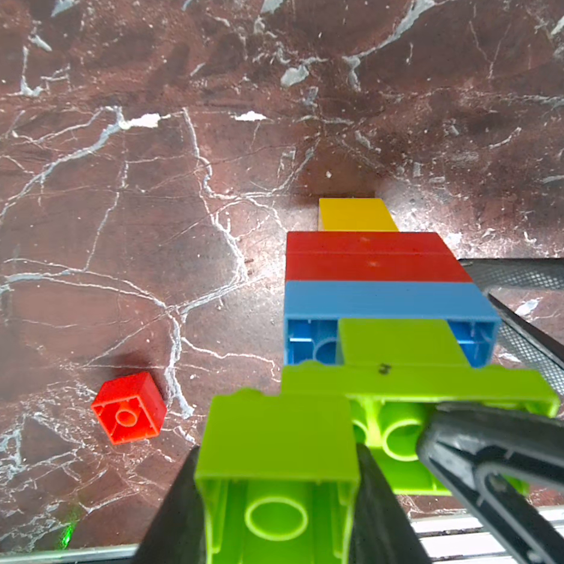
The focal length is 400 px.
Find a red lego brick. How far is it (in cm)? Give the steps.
Location: (129, 407)
Endpoints: (121, 378), (137, 439)
Span in pixels = √((137 − 121)² + (439 − 378)²) = 63 px
Real span ≈ 3.8 cm
Distance from the camera = focal length × real span / span in pixels = 400 × 3.8 / 63 = 24.1 cm
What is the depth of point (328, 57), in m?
0.18
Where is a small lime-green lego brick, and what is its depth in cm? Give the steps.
Location: (277, 470)
Endpoints: (195, 480), (358, 487)
Span in pixels = √((358 − 195)² + (487 − 480)²) = 163 px
Real span ≈ 3.2 cm
Distance from the camera = focal length × real span / span in pixels = 400 × 3.2 / 163 = 7.9 cm
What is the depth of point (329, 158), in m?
0.20
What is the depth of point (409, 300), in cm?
12.6
